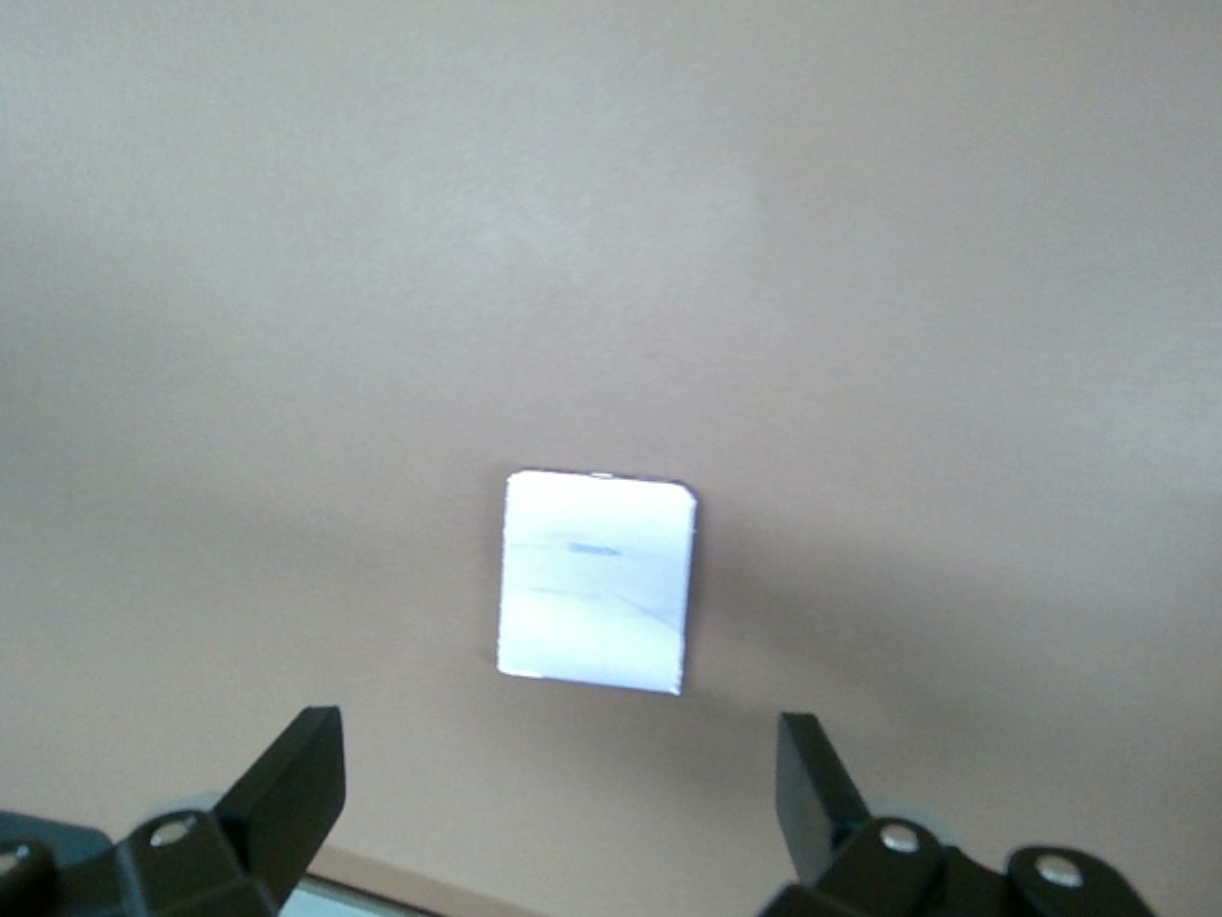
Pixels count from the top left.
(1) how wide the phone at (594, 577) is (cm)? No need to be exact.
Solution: About 7 cm across.
